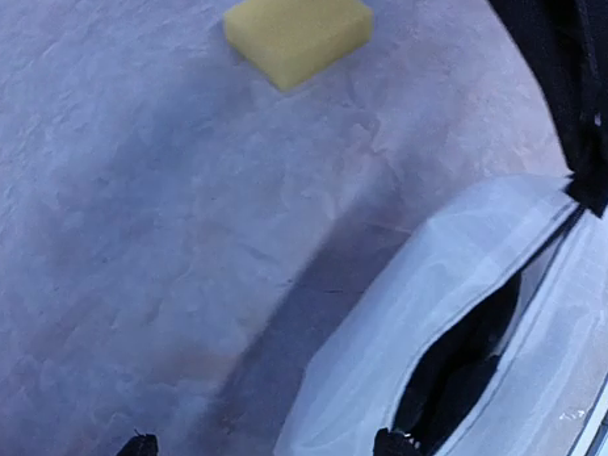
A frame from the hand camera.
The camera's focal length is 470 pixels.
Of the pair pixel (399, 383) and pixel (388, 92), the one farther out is pixel (388, 92).
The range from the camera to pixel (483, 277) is 17.6 centimetres.
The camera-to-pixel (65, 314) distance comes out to 25.4 centimetres.
